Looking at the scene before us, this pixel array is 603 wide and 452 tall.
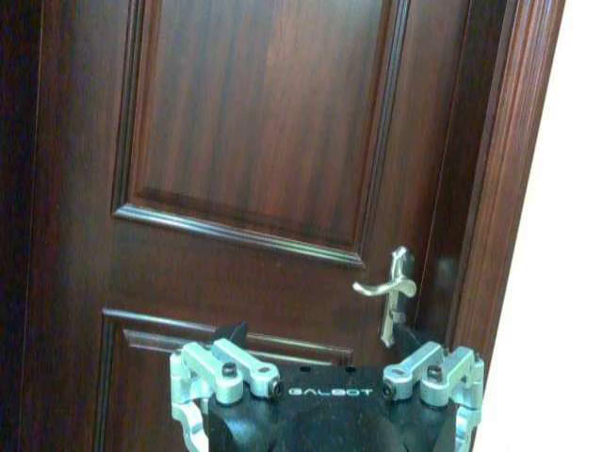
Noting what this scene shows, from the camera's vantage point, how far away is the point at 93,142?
508mm

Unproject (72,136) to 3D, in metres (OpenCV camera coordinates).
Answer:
(-0.390, -0.112, 0.504)

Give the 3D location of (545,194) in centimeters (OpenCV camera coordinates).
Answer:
(39.9, -4.1, 51.8)

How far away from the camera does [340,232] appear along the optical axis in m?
0.57

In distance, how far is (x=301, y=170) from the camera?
1.816 ft

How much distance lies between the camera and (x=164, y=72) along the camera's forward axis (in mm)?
509

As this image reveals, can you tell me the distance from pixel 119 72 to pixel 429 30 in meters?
0.53

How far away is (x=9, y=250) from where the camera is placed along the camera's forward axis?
49.8 cm

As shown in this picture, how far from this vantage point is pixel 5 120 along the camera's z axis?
1.517ft

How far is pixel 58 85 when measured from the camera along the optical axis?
495 millimetres

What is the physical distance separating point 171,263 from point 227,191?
138mm

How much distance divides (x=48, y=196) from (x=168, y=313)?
0.24m

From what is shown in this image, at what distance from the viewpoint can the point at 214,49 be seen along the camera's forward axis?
515 mm

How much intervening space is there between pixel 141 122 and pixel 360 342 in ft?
1.62

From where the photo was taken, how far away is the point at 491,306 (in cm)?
49.3

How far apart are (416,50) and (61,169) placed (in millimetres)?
627

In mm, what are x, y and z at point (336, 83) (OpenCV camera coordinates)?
(50, -190, 544)

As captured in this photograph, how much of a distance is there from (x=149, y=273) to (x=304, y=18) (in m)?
0.43
